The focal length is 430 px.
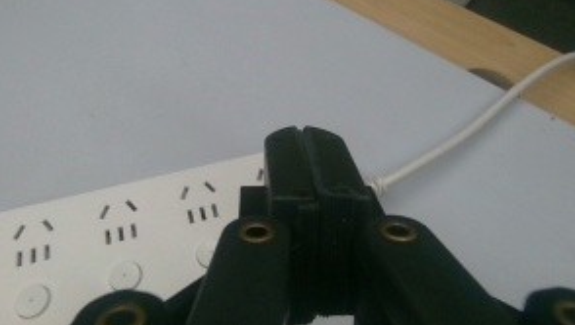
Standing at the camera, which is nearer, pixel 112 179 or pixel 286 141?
pixel 286 141

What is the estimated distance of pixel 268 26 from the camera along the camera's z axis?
0.348m

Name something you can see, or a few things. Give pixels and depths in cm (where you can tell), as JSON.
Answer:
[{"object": "strip", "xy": [122, 243], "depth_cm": 21.1}, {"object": "cable", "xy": [480, 122]}]

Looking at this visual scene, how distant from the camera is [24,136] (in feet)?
0.886

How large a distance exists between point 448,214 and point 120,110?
228mm

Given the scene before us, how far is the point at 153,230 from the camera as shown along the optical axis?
21.6 centimetres

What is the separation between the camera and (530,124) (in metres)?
0.321

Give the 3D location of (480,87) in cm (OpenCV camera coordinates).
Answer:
(14.8, -5.9, 33.7)

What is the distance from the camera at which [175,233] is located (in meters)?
0.217

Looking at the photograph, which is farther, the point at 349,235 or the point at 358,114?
the point at 358,114

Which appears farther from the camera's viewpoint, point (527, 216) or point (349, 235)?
point (527, 216)

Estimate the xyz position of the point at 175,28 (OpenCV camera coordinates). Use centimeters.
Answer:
(-9.3, -11.0, 33.7)

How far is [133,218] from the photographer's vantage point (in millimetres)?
218

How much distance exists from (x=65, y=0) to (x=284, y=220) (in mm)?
359

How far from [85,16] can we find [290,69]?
0.585 ft

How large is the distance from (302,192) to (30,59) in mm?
311

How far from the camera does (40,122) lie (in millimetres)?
277

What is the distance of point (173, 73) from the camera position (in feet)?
1.022
